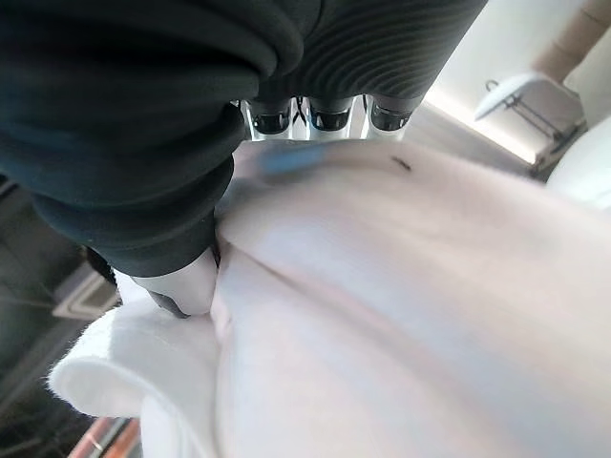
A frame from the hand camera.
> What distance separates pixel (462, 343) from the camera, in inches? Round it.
The depth is 3 in.
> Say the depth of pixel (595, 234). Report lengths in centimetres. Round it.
Close to 10 cm.
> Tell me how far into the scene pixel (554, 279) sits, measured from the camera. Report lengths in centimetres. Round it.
Around 9 cm.
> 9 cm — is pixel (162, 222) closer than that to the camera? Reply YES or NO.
YES
